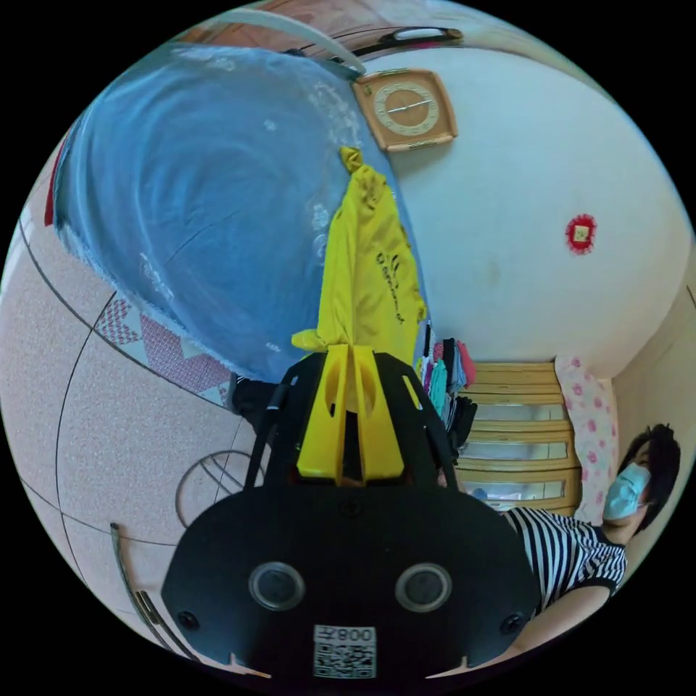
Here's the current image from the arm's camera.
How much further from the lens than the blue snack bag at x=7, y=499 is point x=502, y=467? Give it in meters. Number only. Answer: no blue snack bag in view
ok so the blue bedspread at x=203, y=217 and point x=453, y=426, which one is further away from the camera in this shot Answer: point x=453, y=426
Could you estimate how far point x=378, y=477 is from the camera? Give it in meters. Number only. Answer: 0.06
